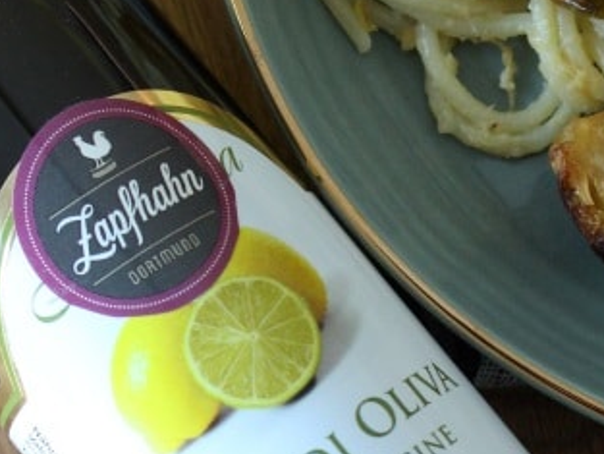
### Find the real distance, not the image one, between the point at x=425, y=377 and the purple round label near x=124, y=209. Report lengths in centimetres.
It's about 4.8 cm.

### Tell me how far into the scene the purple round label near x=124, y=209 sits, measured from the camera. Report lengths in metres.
It's roughly 0.320 m from the lens.

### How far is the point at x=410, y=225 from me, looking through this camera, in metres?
About 0.359 m from the camera.

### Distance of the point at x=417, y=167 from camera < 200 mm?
no

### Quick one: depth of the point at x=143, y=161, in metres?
Roughly 0.324 m.

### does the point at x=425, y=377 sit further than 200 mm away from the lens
yes

